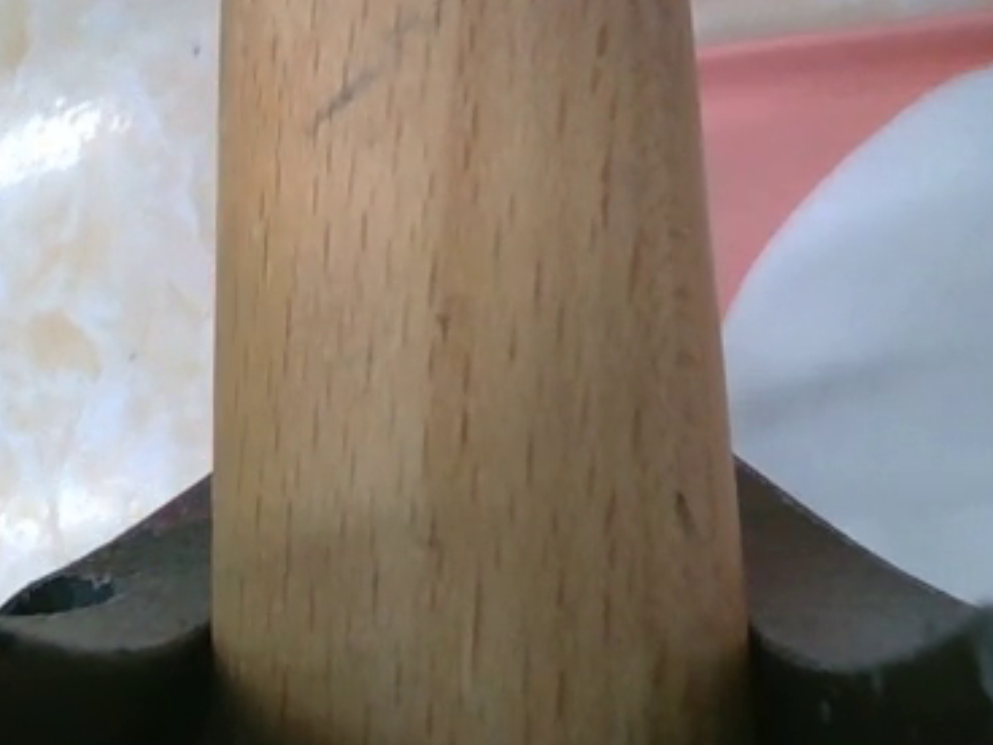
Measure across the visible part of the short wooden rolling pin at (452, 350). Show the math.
Physical size ~ 3.3 cm
Endpoints: (217, 350), (719, 350)
Size in the image = 719 - 217 = 502 px
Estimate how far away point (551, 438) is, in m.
0.069
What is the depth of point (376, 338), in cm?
7.0
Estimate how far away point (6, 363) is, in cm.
27.3
